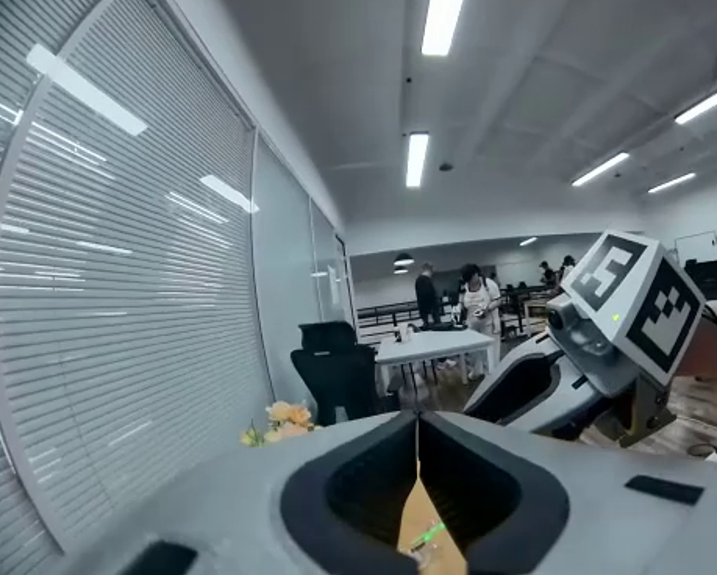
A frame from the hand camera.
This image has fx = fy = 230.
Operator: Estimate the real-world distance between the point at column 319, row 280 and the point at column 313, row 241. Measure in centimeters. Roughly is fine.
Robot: ~41 centimeters
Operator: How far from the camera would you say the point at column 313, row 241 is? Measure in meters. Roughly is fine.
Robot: ~2.47 meters
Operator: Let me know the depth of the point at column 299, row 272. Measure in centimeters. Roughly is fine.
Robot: ~199 centimeters
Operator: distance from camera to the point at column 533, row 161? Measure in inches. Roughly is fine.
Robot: ~136 inches
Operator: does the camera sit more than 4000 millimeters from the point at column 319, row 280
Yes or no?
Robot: No
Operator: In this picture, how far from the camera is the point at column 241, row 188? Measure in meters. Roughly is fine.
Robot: ~1.22 meters
